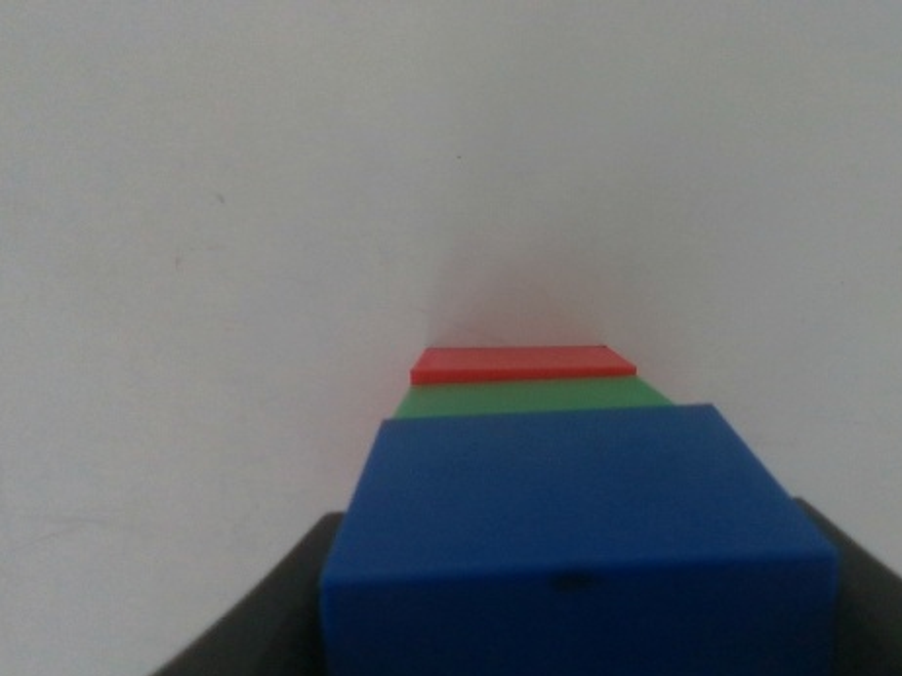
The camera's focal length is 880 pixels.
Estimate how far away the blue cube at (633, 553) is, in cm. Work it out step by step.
Actual size ≈ 5.5 cm
Edges: (328, 557), (834, 552)
Size in the image = √((834 − 328)² + (557 − 552)²) = 506 px
Depth = focal length × actual size / size in the image = 880 × 5.5 / 506 = 9.6 cm
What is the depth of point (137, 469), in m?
0.235
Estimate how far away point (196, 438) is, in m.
0.235
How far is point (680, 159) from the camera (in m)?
0.239
